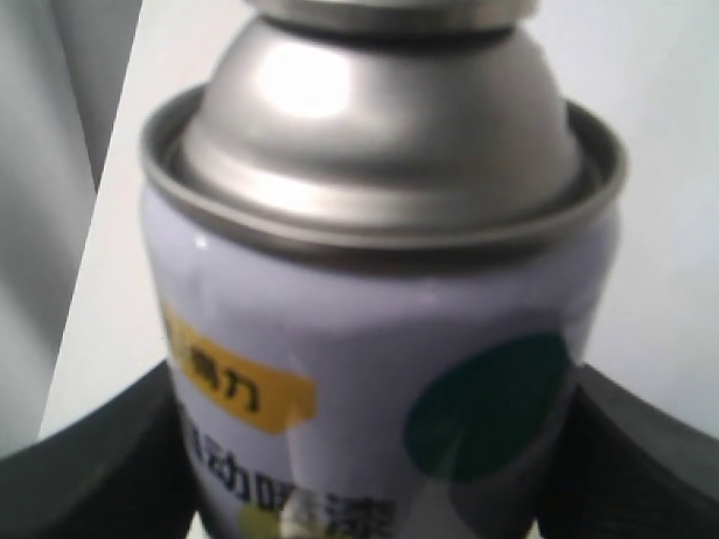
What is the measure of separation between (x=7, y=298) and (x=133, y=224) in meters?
0.321

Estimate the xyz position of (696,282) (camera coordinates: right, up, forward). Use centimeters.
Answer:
(8.6, -0.3, 14.9)

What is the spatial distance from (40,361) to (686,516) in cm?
75.6

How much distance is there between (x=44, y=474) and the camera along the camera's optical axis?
0.070 m

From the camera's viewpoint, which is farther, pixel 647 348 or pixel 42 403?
pixel 42 403

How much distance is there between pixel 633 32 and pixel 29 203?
0.629 m

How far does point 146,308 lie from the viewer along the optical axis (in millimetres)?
401

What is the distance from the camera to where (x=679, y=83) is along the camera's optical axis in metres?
0.157

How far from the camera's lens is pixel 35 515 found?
0.206ft

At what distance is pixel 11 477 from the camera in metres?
0.069

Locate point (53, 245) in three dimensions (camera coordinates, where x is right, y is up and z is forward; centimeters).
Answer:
(-34.6, 2.7, 65.4)

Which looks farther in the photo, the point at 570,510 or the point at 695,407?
the point at 695,407

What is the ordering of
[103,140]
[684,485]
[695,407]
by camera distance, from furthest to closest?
[103,140], [695,407], [684,485]

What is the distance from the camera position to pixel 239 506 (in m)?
0.082

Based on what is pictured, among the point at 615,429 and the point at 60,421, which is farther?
the point at 60,421

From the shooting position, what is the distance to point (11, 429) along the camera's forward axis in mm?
702

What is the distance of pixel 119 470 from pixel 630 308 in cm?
13.7

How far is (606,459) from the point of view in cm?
8.1

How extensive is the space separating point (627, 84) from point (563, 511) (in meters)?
0.126

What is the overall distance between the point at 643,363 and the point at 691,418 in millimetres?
17

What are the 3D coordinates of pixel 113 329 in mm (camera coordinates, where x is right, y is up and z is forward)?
(-185, -45, 438)

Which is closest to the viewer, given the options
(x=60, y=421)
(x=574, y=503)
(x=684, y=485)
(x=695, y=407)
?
(x=684, y=485)

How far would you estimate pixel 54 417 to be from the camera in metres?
0.523
